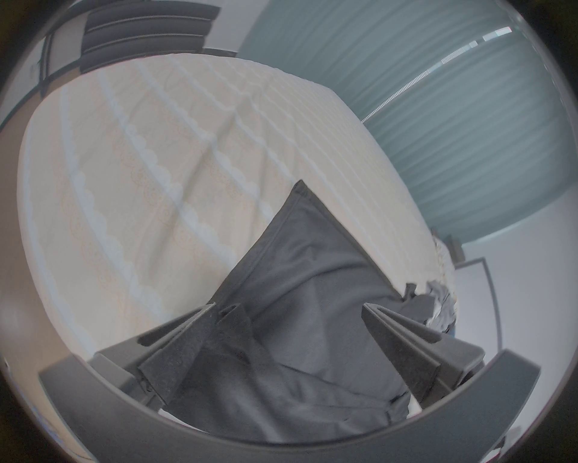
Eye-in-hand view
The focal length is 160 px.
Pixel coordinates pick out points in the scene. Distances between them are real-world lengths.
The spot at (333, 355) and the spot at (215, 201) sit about 24 centimeters from each other.
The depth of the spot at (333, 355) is 17 centimeters.
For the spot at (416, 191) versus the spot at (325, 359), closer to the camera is the spot at (325, 359).
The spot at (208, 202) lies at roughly 15 centimeters from the camera.
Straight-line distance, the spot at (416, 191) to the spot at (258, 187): 167 centimeters.
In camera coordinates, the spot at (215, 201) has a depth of 16 centimeters.
